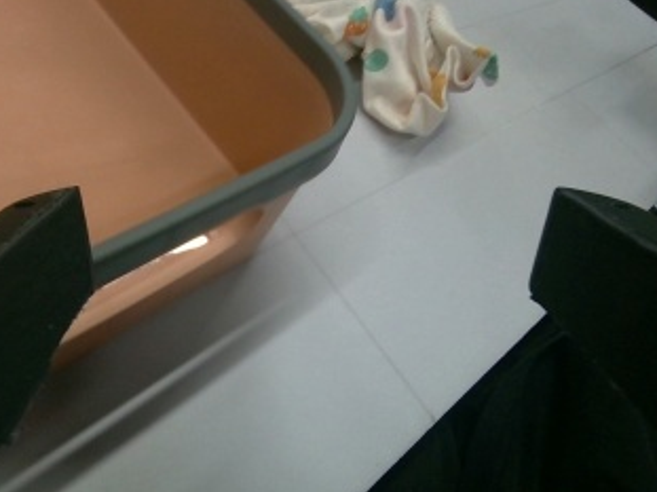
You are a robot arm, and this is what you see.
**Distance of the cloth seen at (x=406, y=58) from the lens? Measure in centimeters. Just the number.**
29.1

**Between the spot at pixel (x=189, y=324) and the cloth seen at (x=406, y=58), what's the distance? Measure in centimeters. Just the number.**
21.2

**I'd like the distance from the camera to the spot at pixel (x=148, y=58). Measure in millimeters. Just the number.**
240

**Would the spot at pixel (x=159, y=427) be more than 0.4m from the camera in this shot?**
No.

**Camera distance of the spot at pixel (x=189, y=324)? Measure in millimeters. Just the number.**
185

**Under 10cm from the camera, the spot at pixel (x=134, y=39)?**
No.

